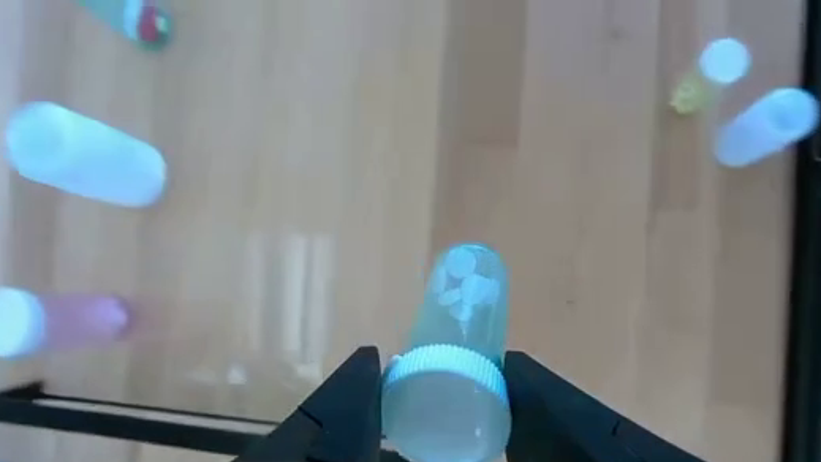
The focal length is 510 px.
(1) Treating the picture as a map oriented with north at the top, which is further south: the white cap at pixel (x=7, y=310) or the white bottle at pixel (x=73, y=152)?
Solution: The white cap
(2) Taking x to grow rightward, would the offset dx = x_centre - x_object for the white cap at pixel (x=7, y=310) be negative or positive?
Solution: Positive
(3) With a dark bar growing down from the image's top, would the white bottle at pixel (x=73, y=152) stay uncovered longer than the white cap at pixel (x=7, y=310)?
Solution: No
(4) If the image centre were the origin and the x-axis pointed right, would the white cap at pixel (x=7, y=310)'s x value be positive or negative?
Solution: Negative
